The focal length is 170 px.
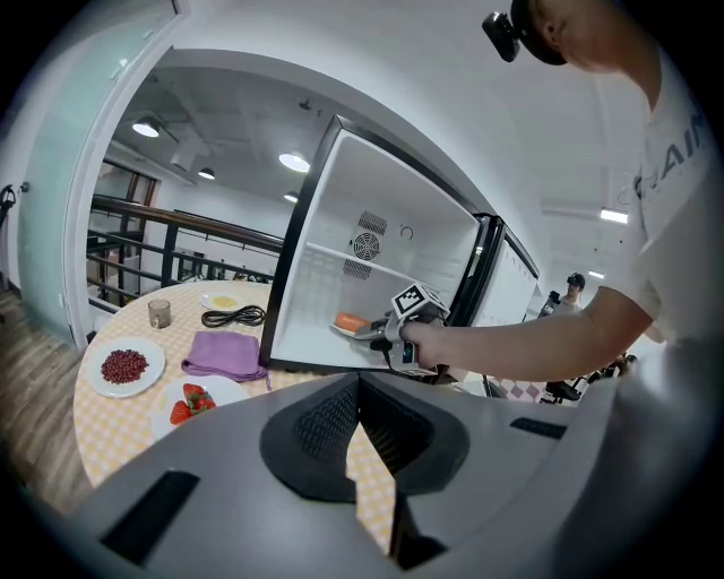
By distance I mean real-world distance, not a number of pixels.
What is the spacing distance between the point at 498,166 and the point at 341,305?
214.0 cm

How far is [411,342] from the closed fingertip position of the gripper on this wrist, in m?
0.200

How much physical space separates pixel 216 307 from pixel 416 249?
2.047 ft

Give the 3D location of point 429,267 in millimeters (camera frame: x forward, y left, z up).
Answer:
(459, -196, 64)

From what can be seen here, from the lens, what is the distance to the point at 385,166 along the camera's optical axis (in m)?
0.255

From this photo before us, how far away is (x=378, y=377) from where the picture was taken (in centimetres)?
9.6

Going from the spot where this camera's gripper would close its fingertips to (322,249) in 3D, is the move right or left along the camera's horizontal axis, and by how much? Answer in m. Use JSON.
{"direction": "left", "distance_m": 0.074}

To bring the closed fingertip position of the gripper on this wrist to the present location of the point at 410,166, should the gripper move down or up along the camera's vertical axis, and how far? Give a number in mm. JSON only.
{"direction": "up", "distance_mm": 259}

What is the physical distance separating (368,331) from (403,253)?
0.920 ft

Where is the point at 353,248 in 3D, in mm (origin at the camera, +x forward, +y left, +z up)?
(464, 18, 116)

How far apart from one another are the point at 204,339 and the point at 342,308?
356 millimetres

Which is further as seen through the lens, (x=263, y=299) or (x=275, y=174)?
(x=275, y=174)

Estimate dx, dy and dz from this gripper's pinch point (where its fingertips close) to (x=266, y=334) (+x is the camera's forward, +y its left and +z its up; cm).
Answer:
(14.7, 16.2, -2.0)

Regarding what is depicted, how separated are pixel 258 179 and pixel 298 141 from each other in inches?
50.84

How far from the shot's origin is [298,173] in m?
2.853

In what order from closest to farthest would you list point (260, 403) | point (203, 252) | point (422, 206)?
point (260, 403), point (422, 206), point (203, 252)

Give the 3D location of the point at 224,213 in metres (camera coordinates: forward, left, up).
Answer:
(3.203, 3.189, 1.815)

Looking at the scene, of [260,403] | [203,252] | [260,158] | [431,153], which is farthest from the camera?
[203,252]

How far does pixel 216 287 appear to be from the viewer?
0.524 m

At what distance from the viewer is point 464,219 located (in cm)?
34.1

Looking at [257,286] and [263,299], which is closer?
[263,299]

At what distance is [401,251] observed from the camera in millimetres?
513

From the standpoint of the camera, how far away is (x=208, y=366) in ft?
0.689

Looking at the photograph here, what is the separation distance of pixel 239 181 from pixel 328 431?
14.206 feet

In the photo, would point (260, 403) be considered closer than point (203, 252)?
Yes

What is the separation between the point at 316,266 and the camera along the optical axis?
1.476ft

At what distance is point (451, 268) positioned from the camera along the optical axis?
1.287 ft
